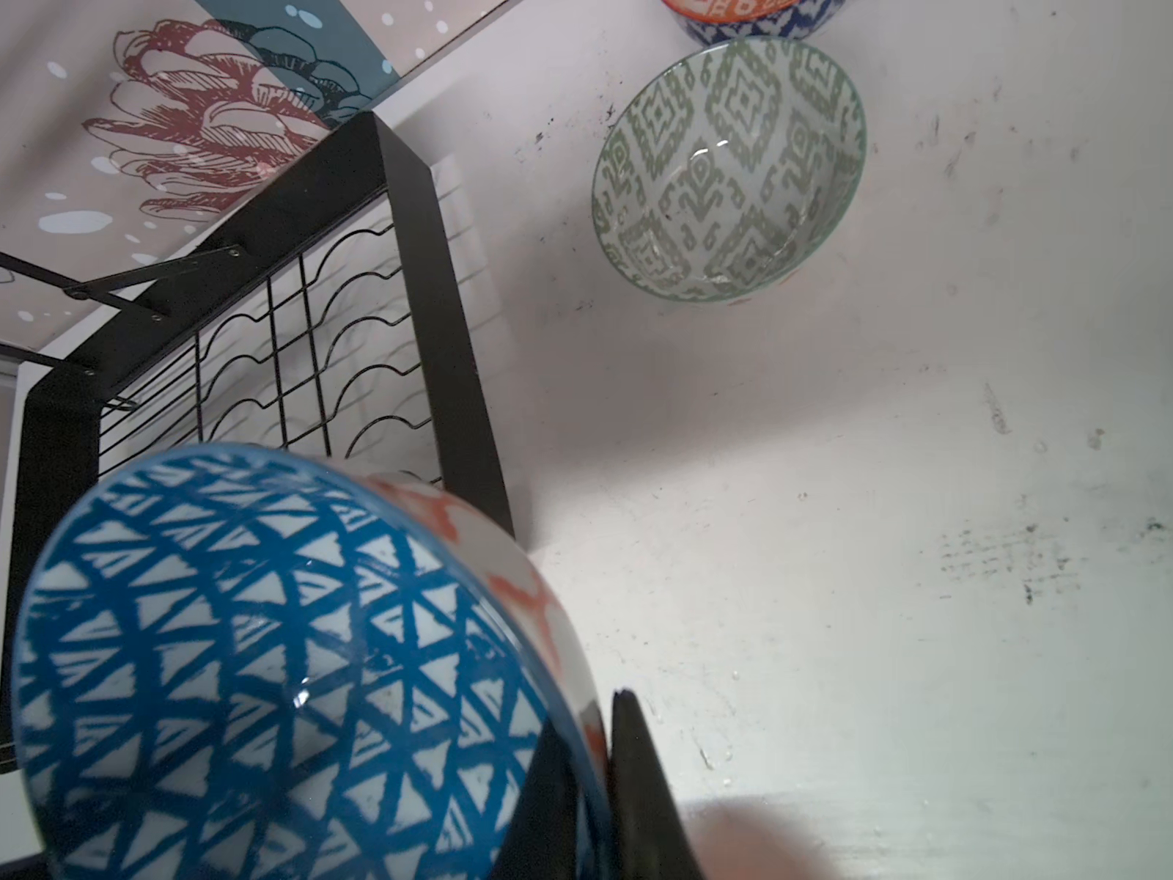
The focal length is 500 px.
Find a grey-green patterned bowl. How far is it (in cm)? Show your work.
Pixel: (731, 160)
Opposite edges: (646, 86), (811, 251)
Apparent size = sqrt((811 - 646)^2 + (251 - 86)^2) = 233 px
True size ≈ 11.0 cm
Depth = focal length * true size / apparent size = 500 * 11.0 / 233 = 23.6 cm
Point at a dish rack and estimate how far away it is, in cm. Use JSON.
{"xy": [291, 340], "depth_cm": 36.1}
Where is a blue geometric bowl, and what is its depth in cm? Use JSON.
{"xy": [286, 704], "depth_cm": 12.5}
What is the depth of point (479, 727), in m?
0.118
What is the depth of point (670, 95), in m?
0.243
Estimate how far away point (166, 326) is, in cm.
40.2
